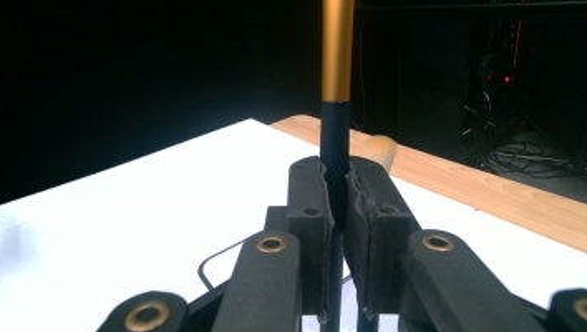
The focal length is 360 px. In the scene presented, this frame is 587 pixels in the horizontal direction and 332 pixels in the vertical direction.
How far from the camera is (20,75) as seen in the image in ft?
2.58

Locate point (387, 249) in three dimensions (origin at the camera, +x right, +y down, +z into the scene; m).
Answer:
(0.019, 0.017, 0.074)

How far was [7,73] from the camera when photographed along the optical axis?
77.2 centimetres

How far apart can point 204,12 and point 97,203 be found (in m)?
0.77

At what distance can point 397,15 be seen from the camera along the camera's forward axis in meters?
1.16

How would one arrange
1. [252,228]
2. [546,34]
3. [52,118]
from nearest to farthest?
[252,228]
[52,118]
[546,34]

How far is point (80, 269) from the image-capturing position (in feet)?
1.05

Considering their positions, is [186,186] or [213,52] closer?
[186,186]

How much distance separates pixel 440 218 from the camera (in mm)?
315

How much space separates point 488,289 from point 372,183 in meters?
0.04

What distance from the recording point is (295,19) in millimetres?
1248

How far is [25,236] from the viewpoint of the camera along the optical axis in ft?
1.24

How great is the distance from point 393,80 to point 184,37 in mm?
927

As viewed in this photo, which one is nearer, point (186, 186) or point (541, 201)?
point (541, 201)

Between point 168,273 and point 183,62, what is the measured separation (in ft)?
2.73

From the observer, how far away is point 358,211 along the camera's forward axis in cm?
8.1

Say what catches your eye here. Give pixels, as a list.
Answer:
- thin black brush (337,42)

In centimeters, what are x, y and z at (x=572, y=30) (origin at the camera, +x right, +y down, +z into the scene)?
(103.9, -50.3, 130.3)
